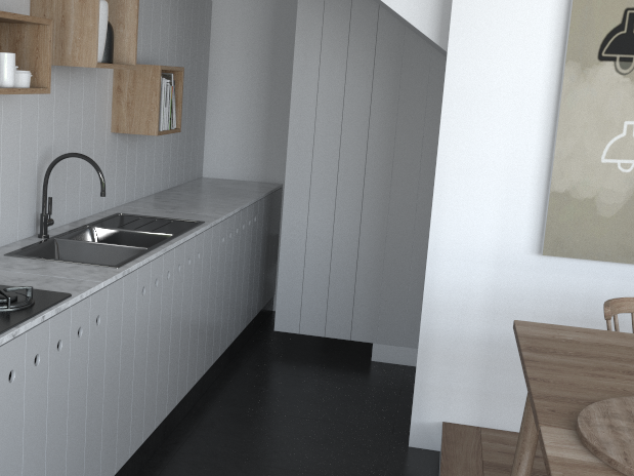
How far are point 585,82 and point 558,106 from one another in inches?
5.6

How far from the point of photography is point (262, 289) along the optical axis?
5824 millimetres

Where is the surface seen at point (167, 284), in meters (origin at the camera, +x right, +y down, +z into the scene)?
(-0.62, 0.19, 3.72)

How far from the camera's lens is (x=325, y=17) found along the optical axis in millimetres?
5090

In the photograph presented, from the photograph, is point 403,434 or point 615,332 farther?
point 403,434

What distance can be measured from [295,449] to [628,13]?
7.38 ft

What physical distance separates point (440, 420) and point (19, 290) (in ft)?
6.89

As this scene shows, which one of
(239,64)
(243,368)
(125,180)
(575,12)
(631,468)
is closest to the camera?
(631,468)

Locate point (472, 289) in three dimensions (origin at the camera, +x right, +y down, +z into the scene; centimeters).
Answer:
(67, 22, 399)

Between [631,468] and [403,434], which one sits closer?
[631,468]

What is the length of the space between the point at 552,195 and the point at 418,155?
55.1 inches

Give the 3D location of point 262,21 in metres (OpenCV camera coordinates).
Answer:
(-0.37, -1.44, 6.01)

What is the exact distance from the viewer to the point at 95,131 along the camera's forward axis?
13.9 ft

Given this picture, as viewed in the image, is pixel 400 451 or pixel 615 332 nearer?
pixel 615 332

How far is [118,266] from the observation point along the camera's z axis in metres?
3.23

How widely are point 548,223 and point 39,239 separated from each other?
82.6 inches

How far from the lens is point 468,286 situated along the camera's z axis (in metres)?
4.00

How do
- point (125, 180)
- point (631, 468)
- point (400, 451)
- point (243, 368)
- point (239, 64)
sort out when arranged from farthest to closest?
1. point (239, 64)
2. point (243, 368)
3. point (125, 180)
4. point (400, 451)
5. point (631, 468)

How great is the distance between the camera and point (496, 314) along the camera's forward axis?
4.00 meters

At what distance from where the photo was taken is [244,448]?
3945mm

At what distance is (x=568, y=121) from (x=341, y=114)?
1661 millimetres

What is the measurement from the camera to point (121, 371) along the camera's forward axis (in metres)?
3.26

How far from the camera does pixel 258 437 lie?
13.4 feet
